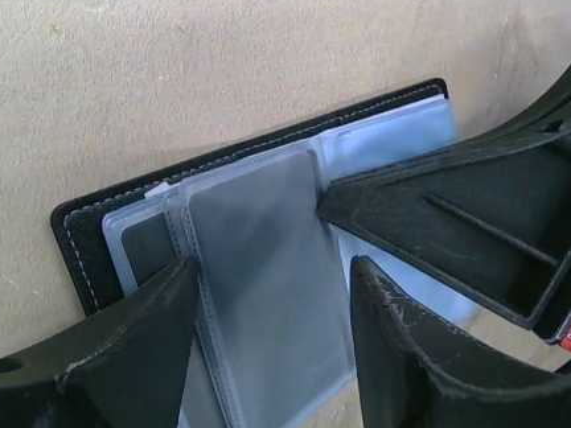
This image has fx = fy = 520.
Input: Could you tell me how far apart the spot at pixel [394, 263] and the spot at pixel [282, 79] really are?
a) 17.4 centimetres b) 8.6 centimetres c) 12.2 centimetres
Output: b)
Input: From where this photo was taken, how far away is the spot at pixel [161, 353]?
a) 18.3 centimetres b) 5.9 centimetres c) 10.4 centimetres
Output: c)
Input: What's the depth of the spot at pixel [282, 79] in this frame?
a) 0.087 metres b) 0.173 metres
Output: b)
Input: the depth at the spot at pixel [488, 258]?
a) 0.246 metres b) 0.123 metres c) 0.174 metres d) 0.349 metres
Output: c)
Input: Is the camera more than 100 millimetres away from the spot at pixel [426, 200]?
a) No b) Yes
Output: b)
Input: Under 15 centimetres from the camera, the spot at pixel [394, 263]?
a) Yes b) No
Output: b)
